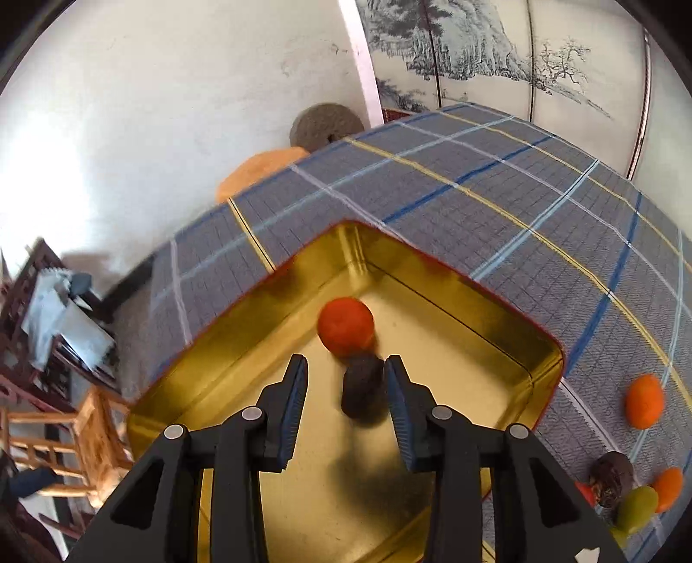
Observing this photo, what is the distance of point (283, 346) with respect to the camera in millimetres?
199

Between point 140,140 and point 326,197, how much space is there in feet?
4.607

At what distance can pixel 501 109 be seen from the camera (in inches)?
29.87

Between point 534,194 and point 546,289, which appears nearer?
point 546,289

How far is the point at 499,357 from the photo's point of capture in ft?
0.497

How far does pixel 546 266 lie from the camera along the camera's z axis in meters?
0.183

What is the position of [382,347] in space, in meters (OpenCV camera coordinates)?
(0.027, 0.037, 0.181)

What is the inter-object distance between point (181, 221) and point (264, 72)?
1.000 meters

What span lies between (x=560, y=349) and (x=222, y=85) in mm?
1595

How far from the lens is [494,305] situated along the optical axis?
13.0cm

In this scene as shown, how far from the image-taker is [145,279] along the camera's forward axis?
55.39 inches

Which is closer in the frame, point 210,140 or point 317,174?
point 317,174

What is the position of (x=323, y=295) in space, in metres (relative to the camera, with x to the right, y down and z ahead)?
(-0.017, 0.001, 0.215)

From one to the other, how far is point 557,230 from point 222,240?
0.386m

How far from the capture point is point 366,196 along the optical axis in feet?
0.945

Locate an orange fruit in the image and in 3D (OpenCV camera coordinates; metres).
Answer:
(346,326), at (0.001, 0.020, 0.163)

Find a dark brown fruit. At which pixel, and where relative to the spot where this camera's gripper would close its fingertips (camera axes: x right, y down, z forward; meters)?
[363,387], offset (0.010, 0.016, 0.014)

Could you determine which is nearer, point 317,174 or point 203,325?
point 203,325

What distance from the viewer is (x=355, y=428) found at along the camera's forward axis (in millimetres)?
153
